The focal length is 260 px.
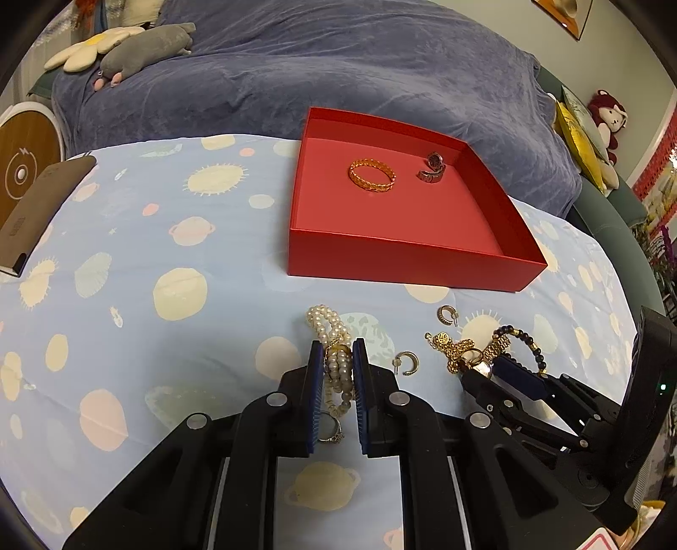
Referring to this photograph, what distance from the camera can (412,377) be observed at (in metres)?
0.172

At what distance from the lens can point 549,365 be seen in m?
0.199

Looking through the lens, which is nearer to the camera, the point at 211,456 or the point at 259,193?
the point at 211,456

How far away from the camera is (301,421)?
0.072 meters

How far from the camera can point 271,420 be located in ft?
0.226

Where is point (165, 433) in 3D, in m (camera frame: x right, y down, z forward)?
(-0.107, 0.091, 0.115)

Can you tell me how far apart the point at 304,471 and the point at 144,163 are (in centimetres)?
36.5

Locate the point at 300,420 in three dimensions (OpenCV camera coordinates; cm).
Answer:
(-1.2, 4.2, 7.2)

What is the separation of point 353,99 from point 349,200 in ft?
1.783

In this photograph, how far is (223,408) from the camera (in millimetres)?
135

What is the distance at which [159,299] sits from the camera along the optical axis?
161 millimetres

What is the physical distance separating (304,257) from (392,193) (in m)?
0.158

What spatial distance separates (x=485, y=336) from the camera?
20.3 cm

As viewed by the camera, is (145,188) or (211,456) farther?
(145,188)

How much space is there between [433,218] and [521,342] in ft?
0.532

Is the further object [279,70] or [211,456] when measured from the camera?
[279,70]

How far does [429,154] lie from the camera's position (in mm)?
339
